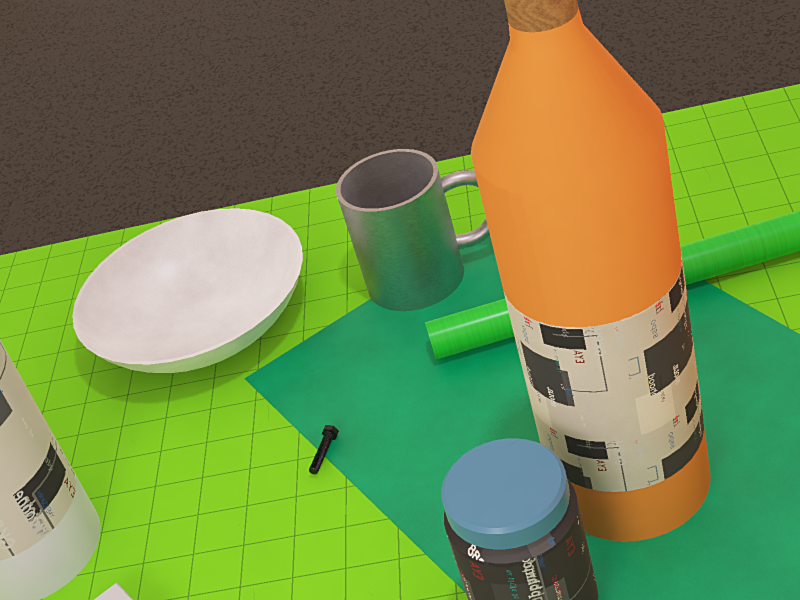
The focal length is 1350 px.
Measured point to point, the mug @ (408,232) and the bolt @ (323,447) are 6.0 in apart.
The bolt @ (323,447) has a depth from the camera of 32.4 in.
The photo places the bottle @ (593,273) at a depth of 23.9 in.
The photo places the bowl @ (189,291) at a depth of 38.8 in.
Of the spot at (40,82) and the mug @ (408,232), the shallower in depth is the mug @ (408,232).
